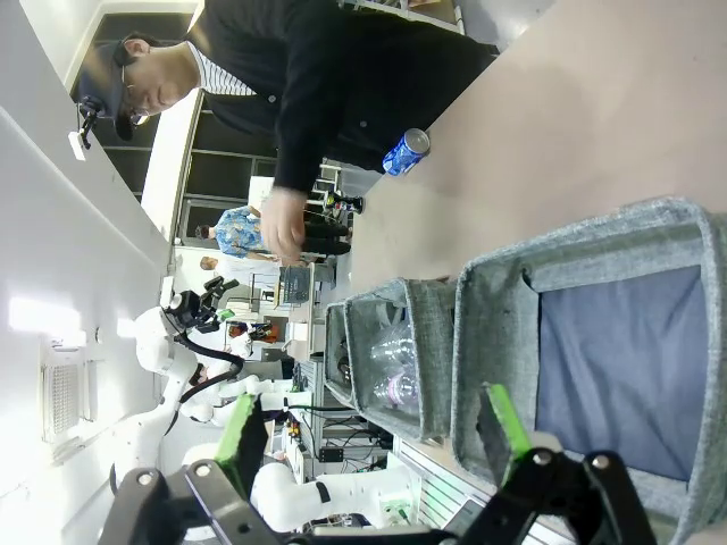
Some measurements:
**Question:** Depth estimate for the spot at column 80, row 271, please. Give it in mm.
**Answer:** 2846

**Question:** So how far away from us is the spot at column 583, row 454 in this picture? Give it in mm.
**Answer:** 322

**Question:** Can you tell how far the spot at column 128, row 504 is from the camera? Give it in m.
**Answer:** 0.077

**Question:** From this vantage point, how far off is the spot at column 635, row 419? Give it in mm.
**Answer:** 272

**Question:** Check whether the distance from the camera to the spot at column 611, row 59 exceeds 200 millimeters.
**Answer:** Yes

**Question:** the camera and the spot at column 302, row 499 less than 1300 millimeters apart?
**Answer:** Yes

